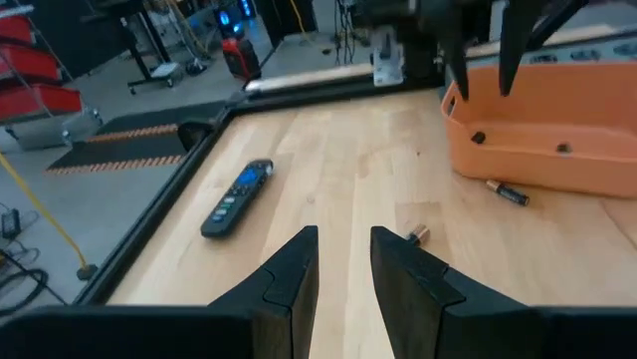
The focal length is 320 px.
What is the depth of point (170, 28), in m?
4.252
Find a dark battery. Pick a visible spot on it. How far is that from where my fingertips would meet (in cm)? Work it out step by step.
Where the fingertips would meet: pixel (351, 239), depth ≈ 11.0 cm
Dark battery: pixel (506, 192), depth ≈ 32.4 cm
Forward = object depth − fingertip depth = 32.4 − 11.0 = 21.4 cm
Right of the fingertips ≈ 17.7 cm
Down from the fingertips ≈ -0.9 cm
Distance = √(forward² + right² + down²) = √(21.4² + 17.7² + (-0.9)²) = 27.8 cm
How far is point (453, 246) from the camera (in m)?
0.295
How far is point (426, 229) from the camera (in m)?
0.308
